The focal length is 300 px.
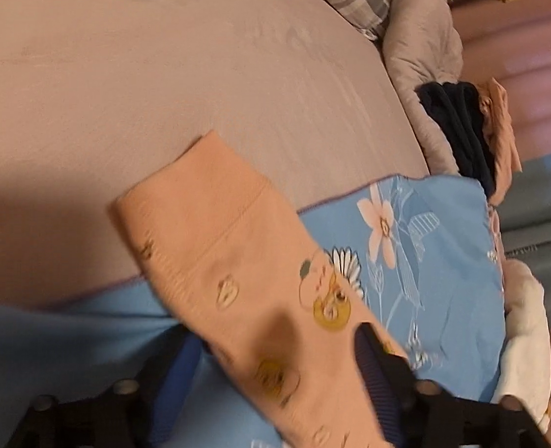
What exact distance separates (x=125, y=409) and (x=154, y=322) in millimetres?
51

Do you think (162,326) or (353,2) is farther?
(353,2)

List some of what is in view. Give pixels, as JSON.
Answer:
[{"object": "blue sheet", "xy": [10, 373]}]

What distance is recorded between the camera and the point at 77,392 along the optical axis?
7.7 centimetres

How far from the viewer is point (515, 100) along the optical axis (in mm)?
933

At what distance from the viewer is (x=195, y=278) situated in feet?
0.402

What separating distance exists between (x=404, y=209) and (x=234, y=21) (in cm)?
29.0

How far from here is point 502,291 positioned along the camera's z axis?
1.790 ft

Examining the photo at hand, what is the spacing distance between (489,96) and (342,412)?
0.663m

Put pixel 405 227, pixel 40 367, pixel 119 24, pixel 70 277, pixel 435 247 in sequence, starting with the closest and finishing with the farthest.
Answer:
pixel 40 367
pixel 70 277
pixel 119 24
pixel 405 227
pixel 435 247

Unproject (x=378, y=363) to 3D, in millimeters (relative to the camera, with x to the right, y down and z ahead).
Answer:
(33, 43, 84)

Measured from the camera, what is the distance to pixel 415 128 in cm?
56.4

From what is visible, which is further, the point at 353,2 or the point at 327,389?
the point at 353,2

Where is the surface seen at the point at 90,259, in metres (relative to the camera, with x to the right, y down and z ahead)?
(-0.071, 0.012, 0.100)

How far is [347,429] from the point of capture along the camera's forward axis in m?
0.153

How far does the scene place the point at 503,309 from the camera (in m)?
0.544

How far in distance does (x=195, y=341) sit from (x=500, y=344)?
71.2 cm

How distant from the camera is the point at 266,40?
0.241 meters
